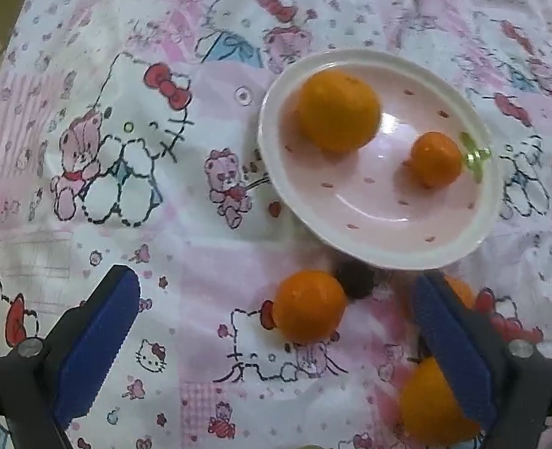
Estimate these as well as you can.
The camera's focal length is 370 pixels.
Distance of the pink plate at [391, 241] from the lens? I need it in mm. 241 millimeters
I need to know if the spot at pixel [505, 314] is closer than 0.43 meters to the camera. Yes
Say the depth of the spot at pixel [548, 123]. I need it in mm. 301 millimeters
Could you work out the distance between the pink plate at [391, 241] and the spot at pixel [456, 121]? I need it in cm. 13.5 centimeters
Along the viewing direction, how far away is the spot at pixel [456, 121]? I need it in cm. 28.5 centimeters
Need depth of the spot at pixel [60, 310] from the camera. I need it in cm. 18.5 centimeters
